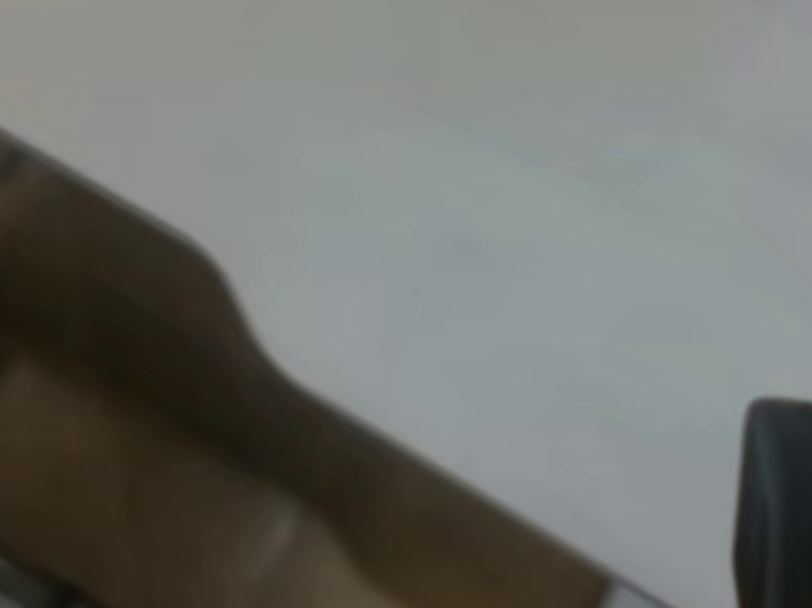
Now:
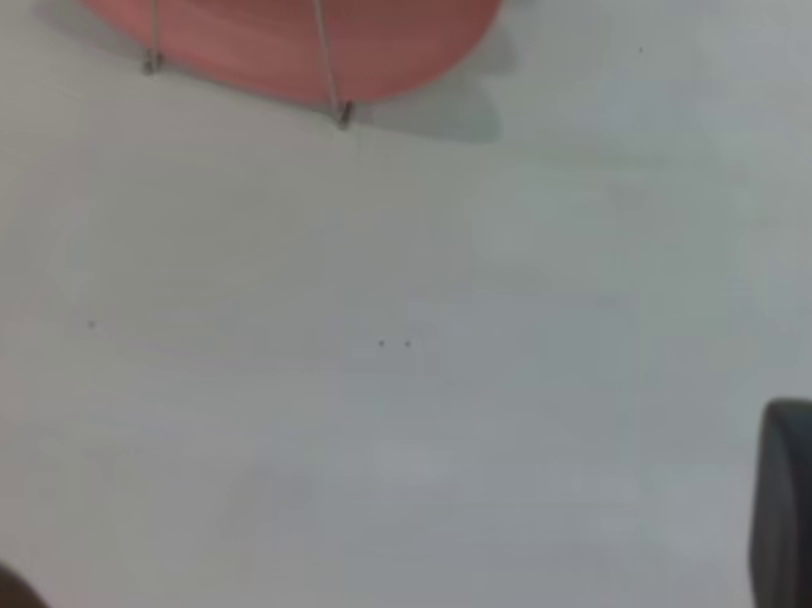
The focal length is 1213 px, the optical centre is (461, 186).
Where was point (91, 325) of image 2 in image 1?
[325, 65]
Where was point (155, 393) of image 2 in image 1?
[366, 147]
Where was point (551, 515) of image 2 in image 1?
[701, 380]
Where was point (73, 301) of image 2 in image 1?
[314, 37]
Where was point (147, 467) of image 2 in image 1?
[342, 212]
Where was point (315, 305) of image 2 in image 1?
[535, 110]
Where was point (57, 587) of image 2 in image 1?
[238, 293]
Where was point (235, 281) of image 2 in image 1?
[467, 64]
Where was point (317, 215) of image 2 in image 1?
[562, 22]
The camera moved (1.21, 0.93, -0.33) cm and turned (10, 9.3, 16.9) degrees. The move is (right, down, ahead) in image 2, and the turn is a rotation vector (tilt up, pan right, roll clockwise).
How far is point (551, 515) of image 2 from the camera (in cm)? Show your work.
Same point in image 1: (701, 380)
Lens distortion: small
Corrected for the turn = (701, 380) rotated by (-10, -9.3, -16.9) degrees = (587, 544)
Disparity in x = 587 - 551 = 36 px
Pixels from centre = 587 - 461 = 126 px
Depth = (focal length · move right - pixels from centre · move ahead) / disparity = (1213 · 1.21 - 126 · (-0.33)) / 36 = (1467.73 - (-41.58)) / 36 = 1509.31 / 36 = 41.9 cm
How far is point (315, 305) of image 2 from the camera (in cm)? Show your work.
Same point in image 1: (535, 110)
Lens distortion: small
Corrected for the turn = (535, 110) rotated by (-10, -9.3, -16.9) degrees = (346, 331)
Disparity in x = 346 - 315 = 31 px
Pixels from centre = 346 - 461 = -115 px
Depth = (focal length · move right - pixels from centre · move ahead) / disparity = (1213 · 1.21 - (-115) · (-0.33)) / 31 = (1467.73 - 37.95) / 31 = 1429.78 / 31 = 46.1 cm
